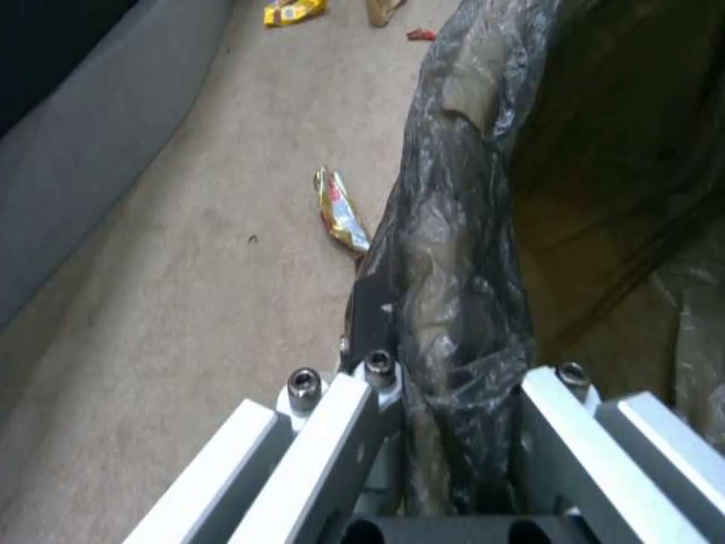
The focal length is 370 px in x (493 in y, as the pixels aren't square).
Is the separation between pixel x=103, y=496 and the camera under 11 inches? Yes or no? Answer: No.
How far from the camera would you say pixel x=202, y=190 is? Answer: Approx. 27.4 inches.
What's the depth of pixel x=229, y=29 in this frame? Answer: Approx. 42.3 inches.
For pixel x=38, y=494 and pixel x=130, y=27, whose distance to the camera is larger? Answer: Pixel x=130, y=27.
Checking: how far is pixel x=217, y=97 from my camera right now? Answer: Approx. 34.6 inches.
Let me know whether pixel x=214, y=119 is farther from the camera than 20 inches. Yes or no? Answer: Yes.
